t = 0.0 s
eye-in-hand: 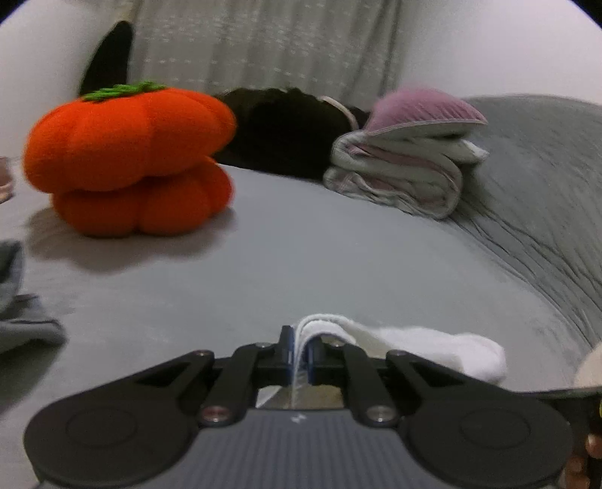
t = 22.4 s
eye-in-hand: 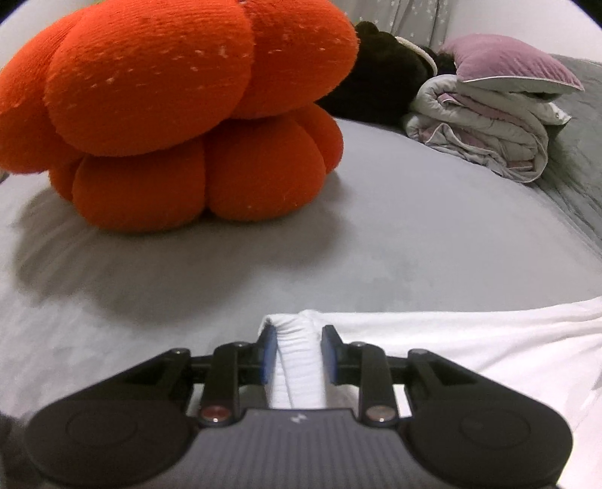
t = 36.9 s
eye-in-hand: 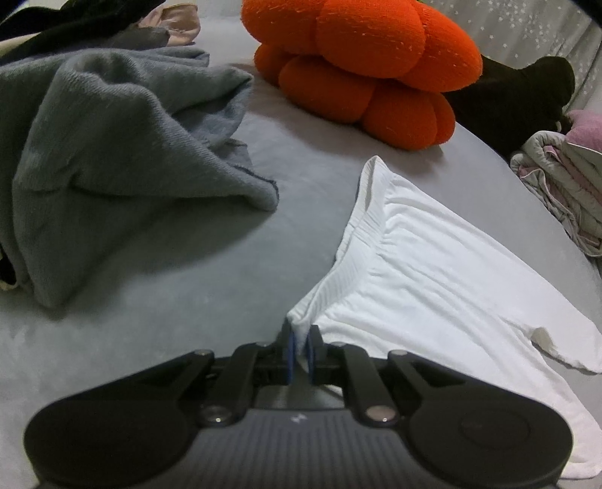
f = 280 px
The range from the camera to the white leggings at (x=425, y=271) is 214mm.
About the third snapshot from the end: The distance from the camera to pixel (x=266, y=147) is 870mm.
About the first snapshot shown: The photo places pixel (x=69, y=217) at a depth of 276mm.
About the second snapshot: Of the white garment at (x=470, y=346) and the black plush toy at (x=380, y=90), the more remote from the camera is the black plush toy.
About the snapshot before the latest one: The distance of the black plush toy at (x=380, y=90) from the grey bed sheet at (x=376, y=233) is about 594mm.
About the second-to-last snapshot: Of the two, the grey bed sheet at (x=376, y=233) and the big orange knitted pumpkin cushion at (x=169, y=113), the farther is the grey bed sheet.
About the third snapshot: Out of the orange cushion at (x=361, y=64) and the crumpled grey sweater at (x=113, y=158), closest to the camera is the crumpled grey sweater.
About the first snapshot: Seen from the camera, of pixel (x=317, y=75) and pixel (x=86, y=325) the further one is pixel (x=317, y=75).
